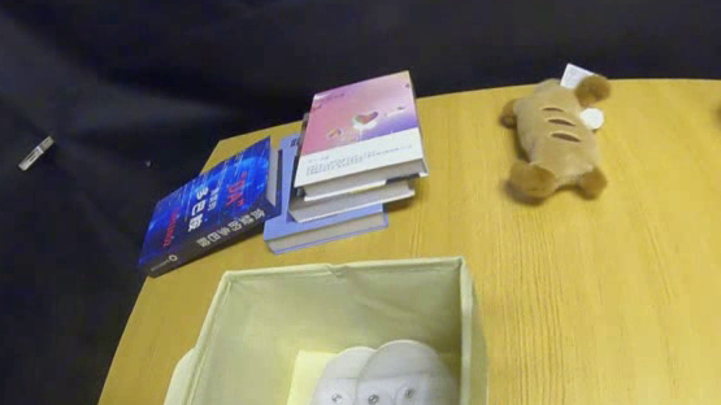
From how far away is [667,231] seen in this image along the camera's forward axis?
1.304 feet

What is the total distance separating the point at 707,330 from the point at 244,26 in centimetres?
86.3

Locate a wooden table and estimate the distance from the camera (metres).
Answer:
(706,295), 0.321 metres

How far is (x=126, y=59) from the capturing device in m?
0.779

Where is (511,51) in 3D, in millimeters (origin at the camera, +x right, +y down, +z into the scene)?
(265, -323, 697)

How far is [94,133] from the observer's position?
88.8 cm

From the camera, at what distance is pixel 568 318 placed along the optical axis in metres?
0.370

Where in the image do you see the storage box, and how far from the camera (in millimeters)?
[225, 347], 307 millimeters

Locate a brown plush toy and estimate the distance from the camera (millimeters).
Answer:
(555,139), 480 millimeters

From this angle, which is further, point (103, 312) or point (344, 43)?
point (103, 312)

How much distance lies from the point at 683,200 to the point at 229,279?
1.699 feet

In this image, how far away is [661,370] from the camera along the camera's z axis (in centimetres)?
28.8

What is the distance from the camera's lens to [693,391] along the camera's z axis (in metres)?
0.258

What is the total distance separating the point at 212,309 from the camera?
0.307 meters

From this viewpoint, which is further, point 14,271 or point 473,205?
point 14,271

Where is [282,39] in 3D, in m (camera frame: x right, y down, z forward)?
(-0.145, -0.353, 0.738)

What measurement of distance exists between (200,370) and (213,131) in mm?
802

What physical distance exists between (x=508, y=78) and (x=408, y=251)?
46.3 centimetres

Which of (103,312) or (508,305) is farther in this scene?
(103,312)

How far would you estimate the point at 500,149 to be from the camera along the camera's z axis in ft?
1.976
